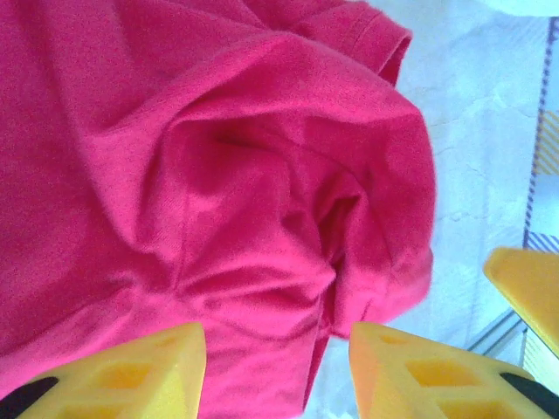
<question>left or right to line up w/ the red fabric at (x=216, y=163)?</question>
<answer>left</answer>
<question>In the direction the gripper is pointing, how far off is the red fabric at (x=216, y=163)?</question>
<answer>5.6 centimeters</answer>
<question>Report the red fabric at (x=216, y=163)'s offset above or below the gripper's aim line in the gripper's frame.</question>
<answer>up 3.1 centimeters</answer>
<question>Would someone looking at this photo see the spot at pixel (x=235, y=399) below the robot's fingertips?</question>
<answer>yes</answer>
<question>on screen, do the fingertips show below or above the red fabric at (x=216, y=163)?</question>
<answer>below</answer>
